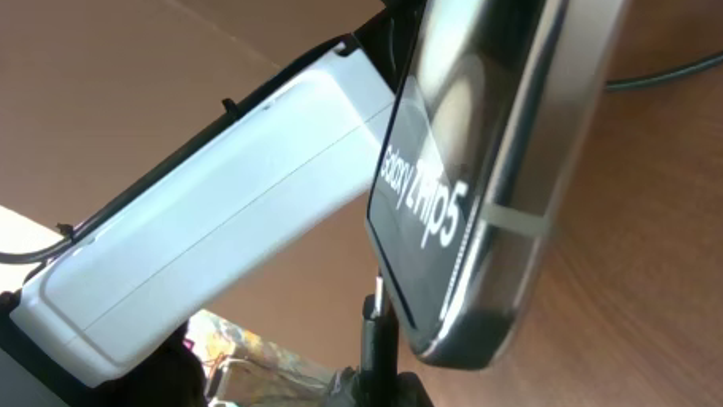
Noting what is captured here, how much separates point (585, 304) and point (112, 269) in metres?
0.41

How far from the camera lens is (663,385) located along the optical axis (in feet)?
1.17

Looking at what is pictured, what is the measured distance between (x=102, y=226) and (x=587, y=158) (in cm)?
52.3

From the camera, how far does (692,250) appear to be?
1.285 ft

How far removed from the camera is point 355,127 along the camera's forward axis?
199mm

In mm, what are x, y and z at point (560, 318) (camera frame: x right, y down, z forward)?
(195, 113, 493)

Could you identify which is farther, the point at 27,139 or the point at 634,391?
the point at 27,139

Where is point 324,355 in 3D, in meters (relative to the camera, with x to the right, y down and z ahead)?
(-0.059, 0.253, 0.862)

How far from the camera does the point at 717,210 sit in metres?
0.39

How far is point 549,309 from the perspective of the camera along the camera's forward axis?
20.30 inches

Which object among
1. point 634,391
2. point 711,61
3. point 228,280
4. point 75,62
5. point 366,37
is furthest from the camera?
point 75,62

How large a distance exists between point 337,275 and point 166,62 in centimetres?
40.9

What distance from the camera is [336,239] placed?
81.4cm

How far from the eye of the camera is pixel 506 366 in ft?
1.75

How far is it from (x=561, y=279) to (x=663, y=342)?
5.91 inches

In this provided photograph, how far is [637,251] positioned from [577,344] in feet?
0.32

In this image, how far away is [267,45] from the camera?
2.495 ft

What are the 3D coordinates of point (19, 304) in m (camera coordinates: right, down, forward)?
(-0.144, 0.043, 0.223)

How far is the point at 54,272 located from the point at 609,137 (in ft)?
1.78

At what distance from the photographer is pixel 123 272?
21.7 centimetres

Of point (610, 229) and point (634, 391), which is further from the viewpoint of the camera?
point (610, 229)

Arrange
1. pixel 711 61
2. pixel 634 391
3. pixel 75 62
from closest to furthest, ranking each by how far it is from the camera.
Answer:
pixel 634 391 → pixel 711 61 → pixel 75 62
